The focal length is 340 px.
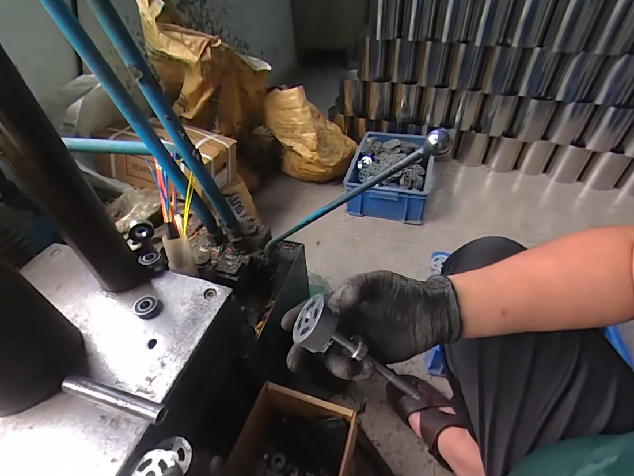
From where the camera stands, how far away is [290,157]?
1.458 m

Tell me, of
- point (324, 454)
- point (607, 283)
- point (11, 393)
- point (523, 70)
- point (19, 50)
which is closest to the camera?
point (607, 283)

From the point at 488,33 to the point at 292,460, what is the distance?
1.521m

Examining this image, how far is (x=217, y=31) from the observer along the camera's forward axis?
66.69 inches

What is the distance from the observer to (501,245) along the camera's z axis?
1.586 ft

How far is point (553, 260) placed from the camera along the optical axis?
37.3 centimetres

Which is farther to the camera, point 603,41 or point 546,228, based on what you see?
point 546,228

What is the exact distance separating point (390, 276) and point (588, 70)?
1390 millimetres

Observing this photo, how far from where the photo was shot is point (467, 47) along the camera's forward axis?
4.277 ft

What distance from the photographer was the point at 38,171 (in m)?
0.393

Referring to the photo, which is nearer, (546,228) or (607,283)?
(607,283)

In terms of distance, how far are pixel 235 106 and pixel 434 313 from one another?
3.497ft

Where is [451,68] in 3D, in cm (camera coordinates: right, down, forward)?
(54.3, -68.5, 138.3)

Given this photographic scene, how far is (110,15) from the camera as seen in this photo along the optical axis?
425 mm

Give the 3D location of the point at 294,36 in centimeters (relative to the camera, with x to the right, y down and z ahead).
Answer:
(-15.8, -141.6, 239.6)

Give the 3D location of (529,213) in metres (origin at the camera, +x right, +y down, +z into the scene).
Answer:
(0.880, -0.102, 1.415)

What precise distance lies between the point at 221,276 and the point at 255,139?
3.060 ft

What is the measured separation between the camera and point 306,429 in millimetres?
724

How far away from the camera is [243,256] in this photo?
2.321 feet

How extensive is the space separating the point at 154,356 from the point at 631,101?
5.399 ft

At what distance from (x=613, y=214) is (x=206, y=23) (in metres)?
1.955

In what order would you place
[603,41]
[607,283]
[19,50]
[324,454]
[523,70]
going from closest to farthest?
1. [607,283]
2. [324,454]
3. [19,50]
4. [603,41]
5. [523,70]

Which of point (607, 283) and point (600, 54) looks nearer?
point (607, 283)
